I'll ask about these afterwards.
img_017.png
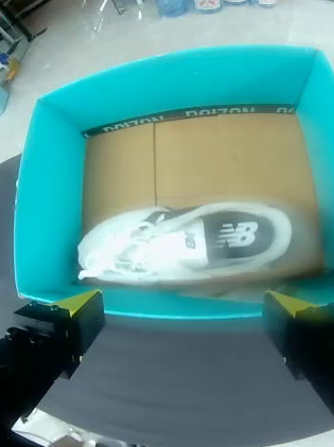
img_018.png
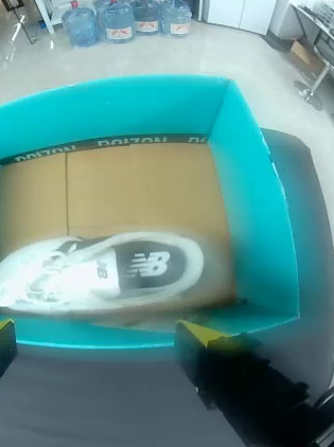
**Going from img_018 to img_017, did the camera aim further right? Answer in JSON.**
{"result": "no"}

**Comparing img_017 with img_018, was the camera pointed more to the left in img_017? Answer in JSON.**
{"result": "yes"}

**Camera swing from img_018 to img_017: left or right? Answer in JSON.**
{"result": "left"}

